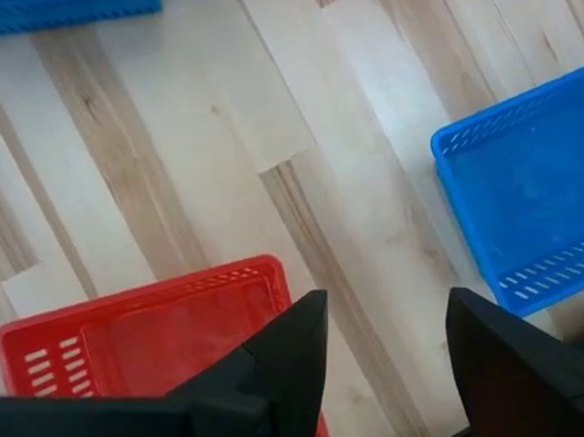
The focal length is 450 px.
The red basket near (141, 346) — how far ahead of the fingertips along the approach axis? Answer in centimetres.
Something like 15.3 cm.
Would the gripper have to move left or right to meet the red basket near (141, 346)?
It's left for the red basket near (141, 346).
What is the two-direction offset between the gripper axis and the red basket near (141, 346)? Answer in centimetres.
Shift 14.6 cm to the left and 11.8 cm down.
